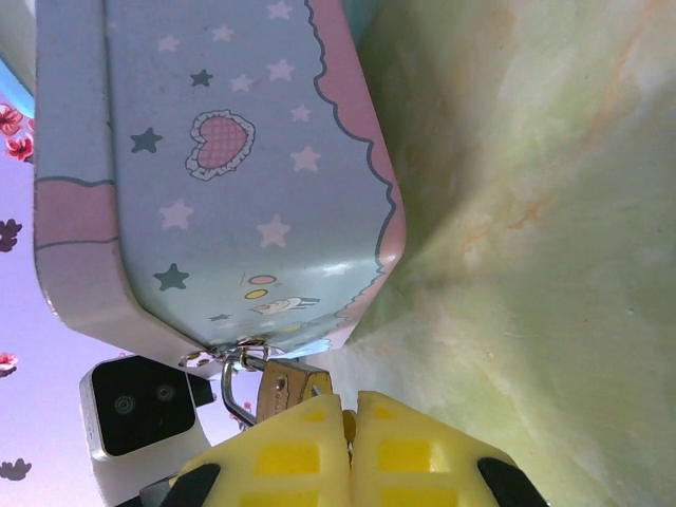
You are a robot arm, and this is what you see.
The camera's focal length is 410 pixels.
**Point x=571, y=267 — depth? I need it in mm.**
77 mm, roughly.

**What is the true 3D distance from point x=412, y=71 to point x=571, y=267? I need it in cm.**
I get 7.6 cm.

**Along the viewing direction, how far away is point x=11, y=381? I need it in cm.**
65.1 cm from the camera.

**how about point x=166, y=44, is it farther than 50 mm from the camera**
yes

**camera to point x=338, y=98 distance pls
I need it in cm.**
It's about 9.6 cm away.

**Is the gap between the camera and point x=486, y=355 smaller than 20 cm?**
yes

